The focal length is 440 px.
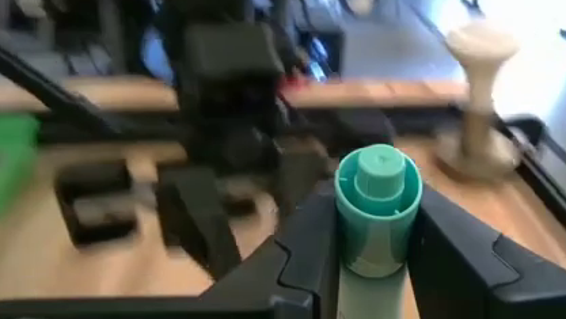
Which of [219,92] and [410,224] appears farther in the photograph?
[219,92]

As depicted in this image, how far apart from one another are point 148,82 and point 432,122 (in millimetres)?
438

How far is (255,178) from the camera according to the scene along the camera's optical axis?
10.31 inches

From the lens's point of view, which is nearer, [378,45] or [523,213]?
[523,213]

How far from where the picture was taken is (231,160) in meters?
0.257

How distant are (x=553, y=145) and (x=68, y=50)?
216.5cm

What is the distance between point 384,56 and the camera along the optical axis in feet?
9.232

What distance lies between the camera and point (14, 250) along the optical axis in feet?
1.413

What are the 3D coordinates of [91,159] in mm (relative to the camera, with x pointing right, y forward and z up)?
(-222, 548, 1)

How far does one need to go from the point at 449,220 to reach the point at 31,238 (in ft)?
1.479

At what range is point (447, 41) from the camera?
43.9 centimetres

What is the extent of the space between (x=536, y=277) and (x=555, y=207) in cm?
46.4

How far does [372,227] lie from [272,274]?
0.028 m

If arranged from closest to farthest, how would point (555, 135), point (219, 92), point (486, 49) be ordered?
1. point (219, 92)
2. point (486, 49)
3. point (555, 135)

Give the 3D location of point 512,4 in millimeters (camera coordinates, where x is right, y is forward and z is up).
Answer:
(2159, 3852, 1457)

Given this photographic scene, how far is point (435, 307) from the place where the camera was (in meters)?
0.082

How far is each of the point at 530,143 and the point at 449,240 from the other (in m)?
0.550

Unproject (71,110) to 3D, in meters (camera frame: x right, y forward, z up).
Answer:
(-0.243, 0.541, 0.058)

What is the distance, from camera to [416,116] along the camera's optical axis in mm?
593

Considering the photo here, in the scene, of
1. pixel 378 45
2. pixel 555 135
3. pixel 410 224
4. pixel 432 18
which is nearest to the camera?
pixel 410 224

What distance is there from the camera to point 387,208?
8.5 cm

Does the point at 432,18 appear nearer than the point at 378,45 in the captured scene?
No

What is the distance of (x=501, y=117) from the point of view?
544 mm
